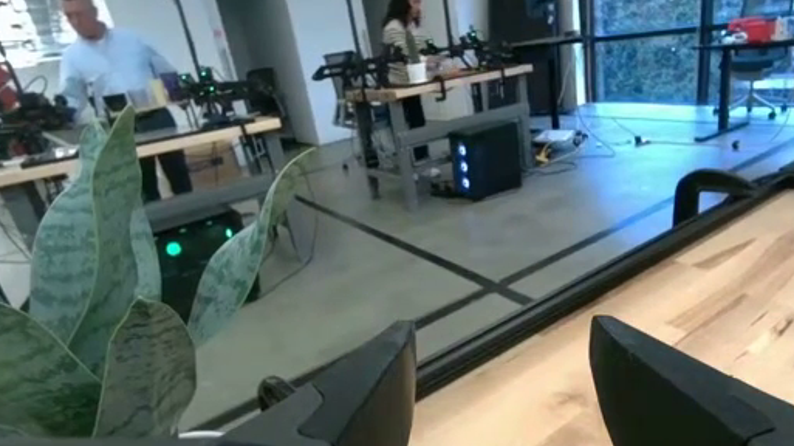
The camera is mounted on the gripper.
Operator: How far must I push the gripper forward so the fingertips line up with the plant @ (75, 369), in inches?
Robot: 1.9 inches.
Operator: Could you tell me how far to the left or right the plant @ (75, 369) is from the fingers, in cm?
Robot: 14.0 centimetres to the left.
